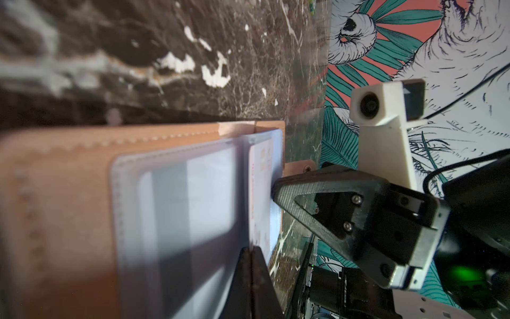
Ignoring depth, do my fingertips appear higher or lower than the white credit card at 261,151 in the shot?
Lower
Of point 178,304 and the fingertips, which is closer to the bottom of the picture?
Point 178,304
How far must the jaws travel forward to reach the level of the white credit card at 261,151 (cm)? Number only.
3.8
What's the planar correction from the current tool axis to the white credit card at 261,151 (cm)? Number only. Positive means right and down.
(0.8, -4.0)
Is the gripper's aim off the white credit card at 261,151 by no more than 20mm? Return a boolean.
False
